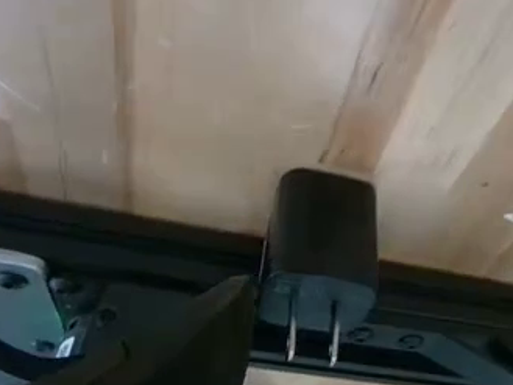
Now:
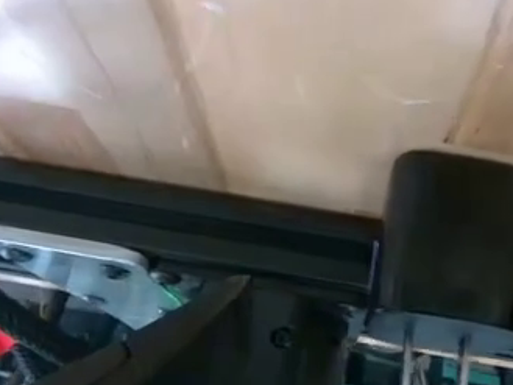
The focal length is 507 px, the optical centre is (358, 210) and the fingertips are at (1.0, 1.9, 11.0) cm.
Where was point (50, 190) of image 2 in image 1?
out of view
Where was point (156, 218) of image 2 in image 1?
[59, 229]
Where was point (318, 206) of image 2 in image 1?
[210, 223]
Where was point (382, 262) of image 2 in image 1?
[271, 255]
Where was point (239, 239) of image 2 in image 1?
[137, 251]
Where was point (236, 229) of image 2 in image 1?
[135, 242]
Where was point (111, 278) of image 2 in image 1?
[6, 287]
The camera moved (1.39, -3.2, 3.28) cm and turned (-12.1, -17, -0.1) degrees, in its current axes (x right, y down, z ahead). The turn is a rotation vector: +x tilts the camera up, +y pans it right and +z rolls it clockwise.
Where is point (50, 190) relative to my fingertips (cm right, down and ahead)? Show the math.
In image 1: out of view, so can't triangulate
Depth by eye ~ 14.6 cm
Right of the camera = (x - centre x) * depth / focal length = (50 - 358) * 14.6 / 507 = -8.9 cm
Down from the camera = (y - centre y) * depth / focal length = (190 - 210) * 14.6 / 507 = -0.6 cm
Offset = (right, down, depth) - fingertips = (-8.9, -0.6, 14.6) - (1.0, 1.9, 11.0) = (-9.9, -2.5, 3.6) cm
If I closed now, would that point be between the fingertips? no
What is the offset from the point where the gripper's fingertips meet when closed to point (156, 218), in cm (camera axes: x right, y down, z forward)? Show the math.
In image 1: (59, 229)
Lens distortion: small
Corrected for the turn = (59, 229) rotated by (12.1, 17, 0.1) degrees = (234, 124)
Parallax in y = 124 - 218 = -94 px
Pixels from centre = 124 - 210 = -86 px
Depth = (focal length * move down - pixels from centre * move ahead) / parallax = (507 * (-3.2) - (-86) * 3.28) / (-94) = (-1622.4 - (-282.08)) / (-94) = -1340.32 / (-94) = 14.3 cm
Right of the camera = (x - centre x) * depth / focal length = (156 - 358) * 14.3 / 507 = -5.7 cm
Down from the camera = (y - centre y) * depth / focal length = (218 - 210) * 14.3 / 507 = 0.2 cm
Offset = (right, down, depth) - fingertips = (-5.7, 0.2, 14.3) - (1.0, 1.9, 11.0) = (-6.7, -1.7, 3.3) cm
If I closed now, would that point be between the fingertips? no
